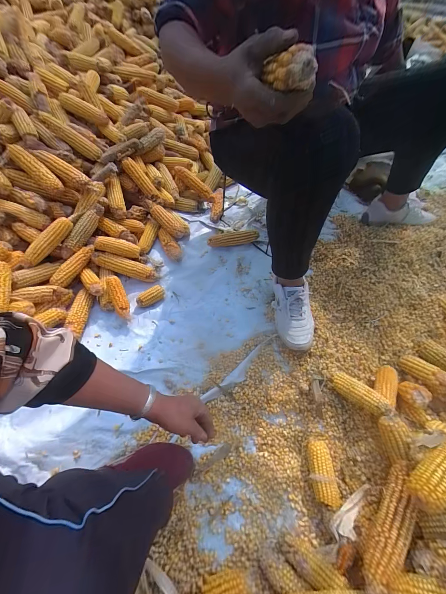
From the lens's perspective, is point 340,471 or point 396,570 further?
point 340,471

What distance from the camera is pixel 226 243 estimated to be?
0.910m

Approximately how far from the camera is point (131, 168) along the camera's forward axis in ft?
2.839

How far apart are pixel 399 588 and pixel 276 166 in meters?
0.681

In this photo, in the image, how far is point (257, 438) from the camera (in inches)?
24.12

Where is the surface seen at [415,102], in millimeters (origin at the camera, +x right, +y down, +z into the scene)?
(504, -508, 667)

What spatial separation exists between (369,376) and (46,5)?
181.3 cm

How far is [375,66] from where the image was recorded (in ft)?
2.653

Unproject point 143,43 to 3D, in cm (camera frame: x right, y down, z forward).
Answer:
(-36.3, -115.3, 116.0)

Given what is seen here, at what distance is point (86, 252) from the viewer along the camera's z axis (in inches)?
30.87

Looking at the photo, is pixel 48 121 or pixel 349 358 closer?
pixel 349 358

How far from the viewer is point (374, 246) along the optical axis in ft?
2.738

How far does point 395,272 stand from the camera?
756 millimetres

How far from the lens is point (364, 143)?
755mm

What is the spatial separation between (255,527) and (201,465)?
6.15 inches

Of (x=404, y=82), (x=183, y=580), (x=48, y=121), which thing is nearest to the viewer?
(x=183, y=580)

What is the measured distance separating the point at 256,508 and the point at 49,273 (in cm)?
80.1

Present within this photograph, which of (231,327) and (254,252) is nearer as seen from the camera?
(231,327)

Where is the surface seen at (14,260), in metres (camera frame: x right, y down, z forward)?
(-0.583, -0.101, 0.713)

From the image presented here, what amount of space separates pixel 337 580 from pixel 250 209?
3.370 feet

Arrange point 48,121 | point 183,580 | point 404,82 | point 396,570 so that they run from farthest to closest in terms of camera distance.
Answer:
point 48,121 > point 404,82 > point 183,580 > point 396,570

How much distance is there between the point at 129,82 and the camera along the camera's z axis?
1087mm

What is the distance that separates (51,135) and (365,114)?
912 millimetres
